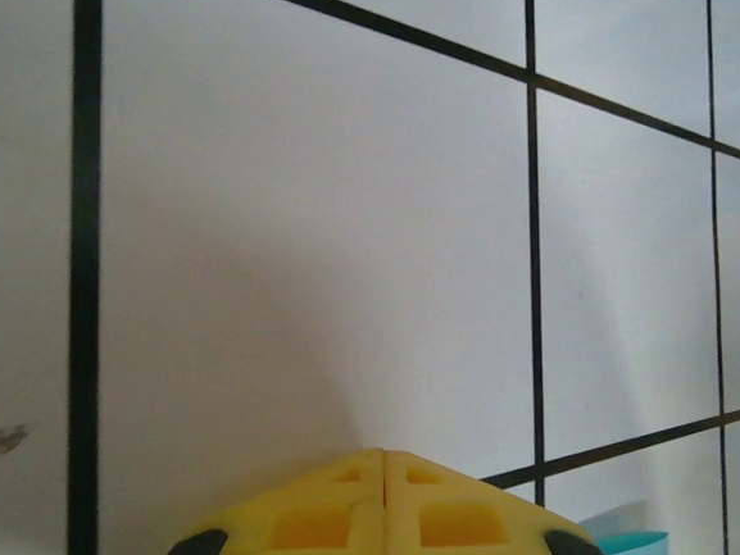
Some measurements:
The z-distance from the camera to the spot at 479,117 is 12.0 centimetres.
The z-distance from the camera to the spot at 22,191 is 7.1 centimetres.
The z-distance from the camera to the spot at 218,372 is 8.4 centimetres.
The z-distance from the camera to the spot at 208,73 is 8.6 centimetres.
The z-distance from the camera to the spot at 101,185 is 7.6 centimetres.
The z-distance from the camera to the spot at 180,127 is 8.3 centimetres.
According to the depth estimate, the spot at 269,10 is 9.3 centimetres from the camera.
